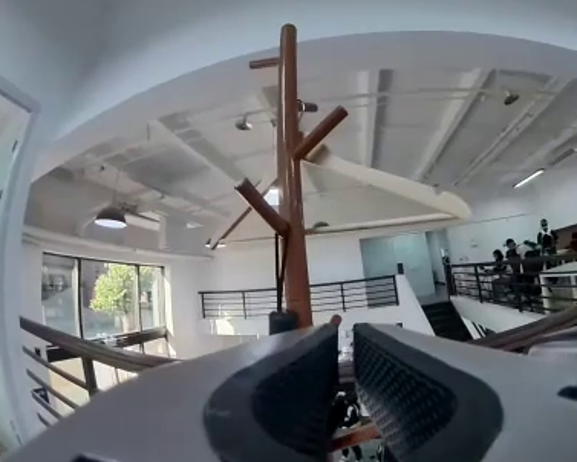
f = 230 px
Question: If I'm looking through this camera, how far away is pixel (360, 118)?
Answer: 3.69 m

Question: Can you tell how far pixel (262, 251) is from the camera?
Answer: 7.02 m

Question: What is the distance between the camera and pixel (482, 55)?
Answer: 0.71 m

Question: How much distance separates the camera from pixel (323, 17)?
Answer: 0.85 m

